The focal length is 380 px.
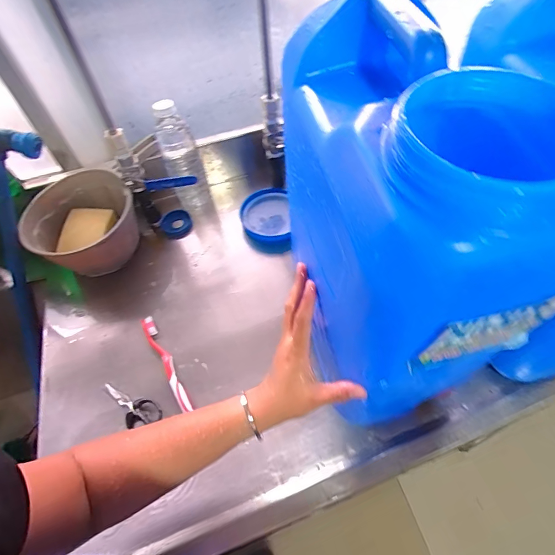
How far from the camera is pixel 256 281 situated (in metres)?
0.652

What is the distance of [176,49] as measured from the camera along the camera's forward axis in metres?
0.668

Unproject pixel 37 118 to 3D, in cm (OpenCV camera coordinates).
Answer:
(-44.4, -29.8, 70.8)

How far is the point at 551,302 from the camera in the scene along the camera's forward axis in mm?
256

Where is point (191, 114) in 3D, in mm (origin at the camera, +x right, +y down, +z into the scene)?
(-176, -338, 766)

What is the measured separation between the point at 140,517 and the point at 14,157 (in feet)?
2.175

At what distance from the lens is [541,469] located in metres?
1.253

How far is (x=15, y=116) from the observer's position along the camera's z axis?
0.708 m

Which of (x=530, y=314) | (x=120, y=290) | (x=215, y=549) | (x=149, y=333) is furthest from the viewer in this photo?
(x=120, y=290)

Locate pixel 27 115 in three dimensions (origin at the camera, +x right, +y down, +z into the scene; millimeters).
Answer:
(-460, -302, 706)

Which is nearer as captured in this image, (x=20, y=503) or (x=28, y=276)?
(x=20, y=503)

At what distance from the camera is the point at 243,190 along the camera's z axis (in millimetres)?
817

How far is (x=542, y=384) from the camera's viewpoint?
508mm

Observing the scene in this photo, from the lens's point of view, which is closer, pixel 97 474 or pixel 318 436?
pixel 97 474

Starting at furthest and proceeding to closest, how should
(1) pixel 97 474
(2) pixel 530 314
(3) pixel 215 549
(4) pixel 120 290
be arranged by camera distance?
(4) pixel 120 290, (3) pixel 215 549, (1) pixel 97 474, (2) pixel 530 314

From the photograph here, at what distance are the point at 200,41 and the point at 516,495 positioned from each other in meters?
1.542

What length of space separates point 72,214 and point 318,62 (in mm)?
545

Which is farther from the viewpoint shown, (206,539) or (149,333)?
(149,333)

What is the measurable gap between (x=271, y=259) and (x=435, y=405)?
34.5cm

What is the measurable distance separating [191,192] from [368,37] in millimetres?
507

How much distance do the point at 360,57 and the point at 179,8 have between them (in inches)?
18.46

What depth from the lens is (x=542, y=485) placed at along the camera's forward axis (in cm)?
122.1

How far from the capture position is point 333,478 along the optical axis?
48.9 cm
